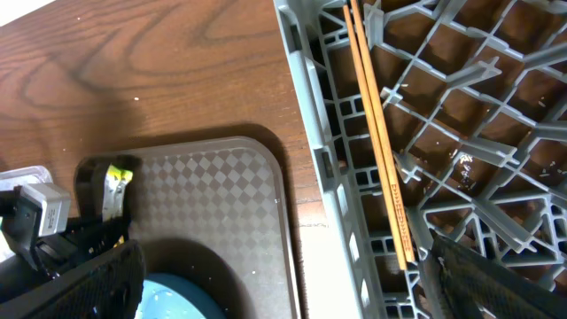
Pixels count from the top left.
distance, fingertips to the chopsticks seen at (381, 143) - 186 millimeters
